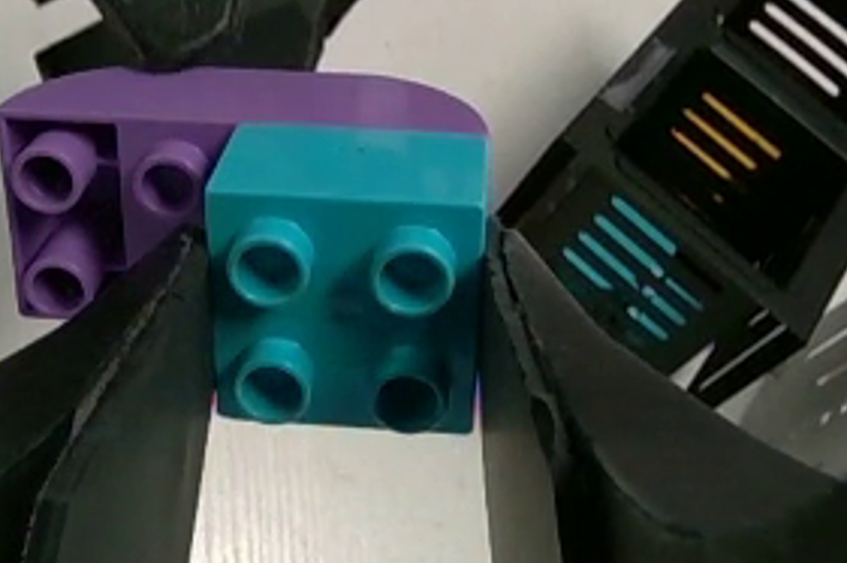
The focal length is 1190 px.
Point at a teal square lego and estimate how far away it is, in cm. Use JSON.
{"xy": [348, 230], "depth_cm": 12.9}
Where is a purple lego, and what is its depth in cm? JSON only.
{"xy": [113, 152], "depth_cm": 14.9}
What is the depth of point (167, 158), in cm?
14.1
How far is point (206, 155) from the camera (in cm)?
14.4
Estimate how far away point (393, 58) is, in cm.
57.2
